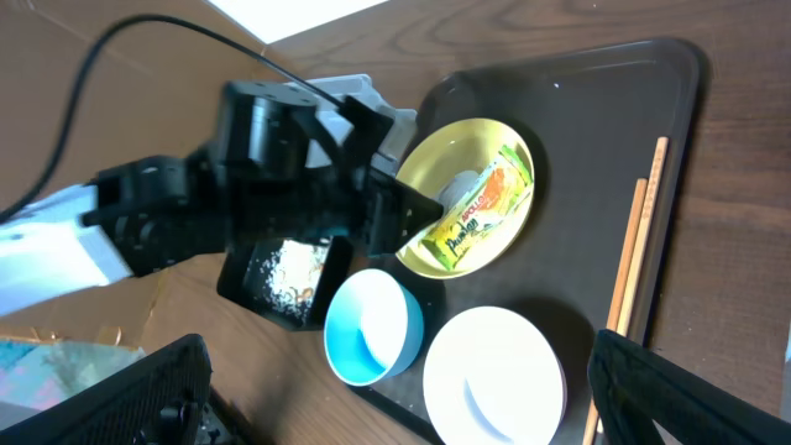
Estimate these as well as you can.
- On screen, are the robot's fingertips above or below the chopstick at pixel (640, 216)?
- Below
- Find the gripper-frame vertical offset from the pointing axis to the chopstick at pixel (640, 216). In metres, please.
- 0.059 meters down
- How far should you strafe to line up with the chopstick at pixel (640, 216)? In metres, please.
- 0.198 meters right
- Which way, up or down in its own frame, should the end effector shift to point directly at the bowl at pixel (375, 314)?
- Down
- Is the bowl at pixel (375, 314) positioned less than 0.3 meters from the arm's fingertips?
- No
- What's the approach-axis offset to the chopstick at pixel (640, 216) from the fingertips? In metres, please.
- ~0.222 meters
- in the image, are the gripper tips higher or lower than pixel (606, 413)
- Higher
